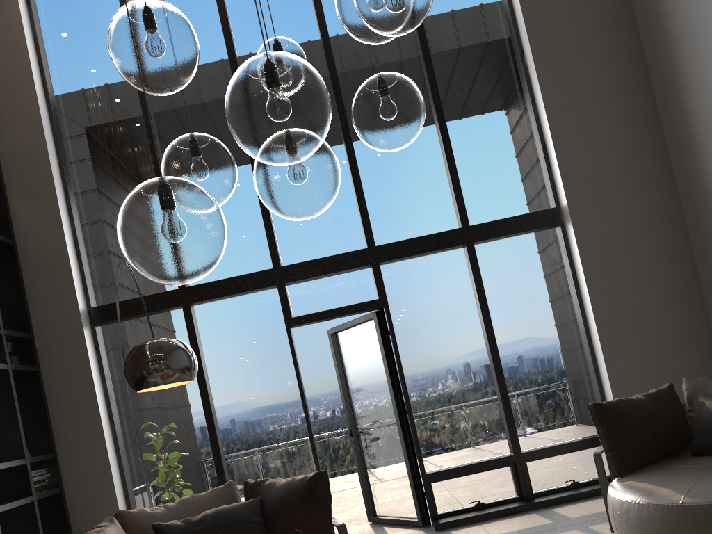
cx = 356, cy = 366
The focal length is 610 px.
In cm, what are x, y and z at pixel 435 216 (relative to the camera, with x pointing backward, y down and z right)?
(-551, -135, 72)

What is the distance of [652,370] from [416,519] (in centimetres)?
240

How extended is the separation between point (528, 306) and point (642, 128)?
1794 millimetres

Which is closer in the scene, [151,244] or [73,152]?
[151,244]

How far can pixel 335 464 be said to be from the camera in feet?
32.8

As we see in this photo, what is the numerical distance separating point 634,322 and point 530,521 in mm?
1918

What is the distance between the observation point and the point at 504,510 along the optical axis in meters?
5.15

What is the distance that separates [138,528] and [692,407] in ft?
12.1

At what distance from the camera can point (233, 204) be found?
5.52m

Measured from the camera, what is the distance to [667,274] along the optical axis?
521 cm

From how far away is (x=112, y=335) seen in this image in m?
5.47

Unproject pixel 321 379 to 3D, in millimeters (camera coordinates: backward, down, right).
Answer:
(-22864, 496, -1293)

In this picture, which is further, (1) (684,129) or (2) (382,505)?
(2) (382,505)

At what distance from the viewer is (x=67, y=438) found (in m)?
5.15

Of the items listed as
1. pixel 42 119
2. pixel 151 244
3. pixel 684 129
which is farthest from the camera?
pixel 42 119

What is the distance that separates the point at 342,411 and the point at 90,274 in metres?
17.5

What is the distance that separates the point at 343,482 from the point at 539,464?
4.34 metres

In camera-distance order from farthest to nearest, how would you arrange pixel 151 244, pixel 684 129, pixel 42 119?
pixel 42 119 → pixel 684 129 → pixel 151 244

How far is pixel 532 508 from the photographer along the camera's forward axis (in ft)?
16.9

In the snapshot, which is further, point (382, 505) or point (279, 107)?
point (382, 505)

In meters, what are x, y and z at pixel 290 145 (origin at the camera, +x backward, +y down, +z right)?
(-1.32, -0.48, -0.14)

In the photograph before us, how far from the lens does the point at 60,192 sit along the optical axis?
5339 millimetres

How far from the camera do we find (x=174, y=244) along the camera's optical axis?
127 cm
